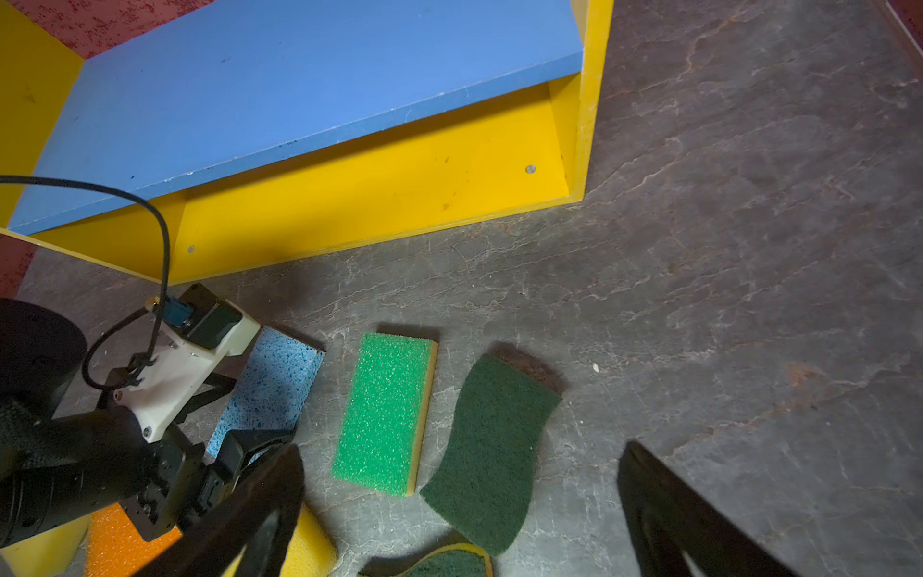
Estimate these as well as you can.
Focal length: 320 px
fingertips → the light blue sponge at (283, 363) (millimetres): 281
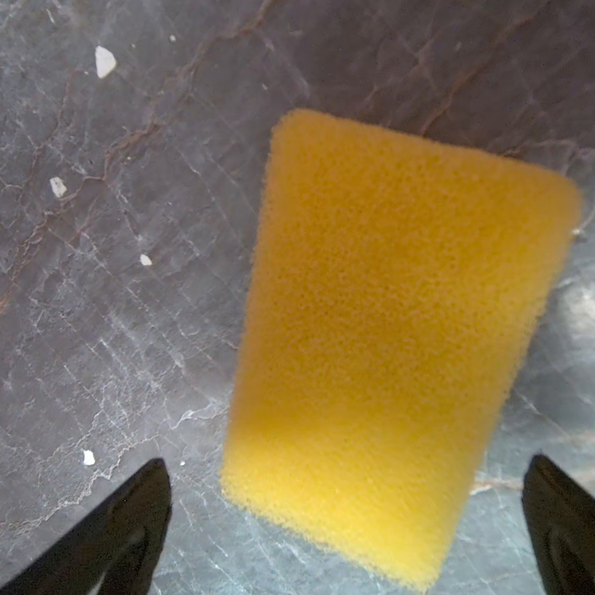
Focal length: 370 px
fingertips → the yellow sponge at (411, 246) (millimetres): 60
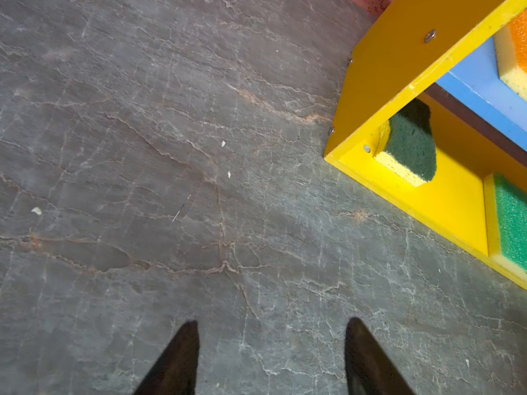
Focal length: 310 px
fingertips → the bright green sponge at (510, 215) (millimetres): 413
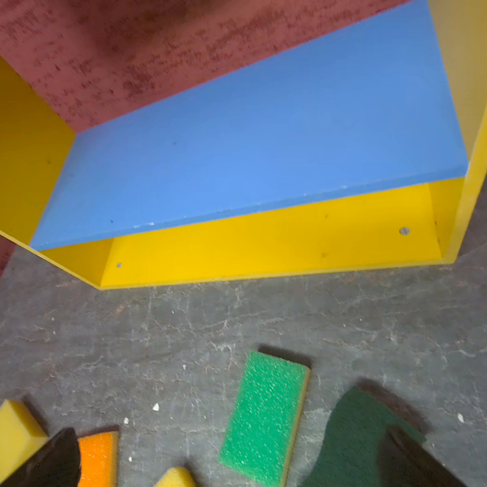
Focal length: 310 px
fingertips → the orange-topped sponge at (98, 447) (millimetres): 372
